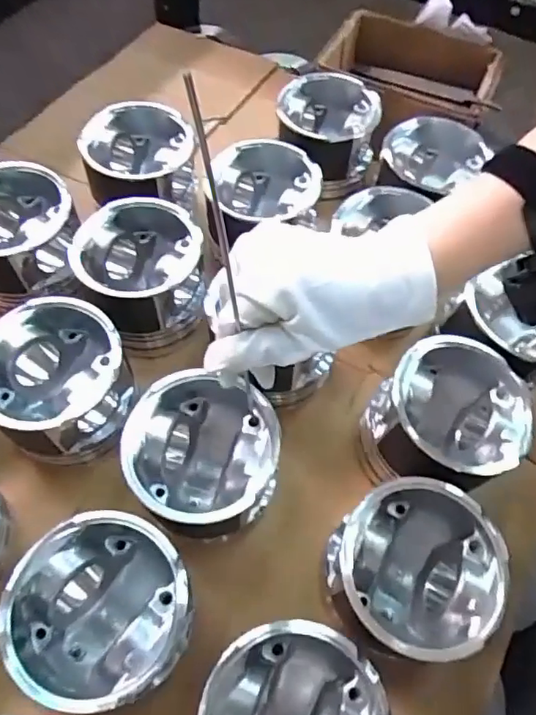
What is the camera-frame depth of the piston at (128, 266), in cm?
52.7
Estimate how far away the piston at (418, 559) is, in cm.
39.7
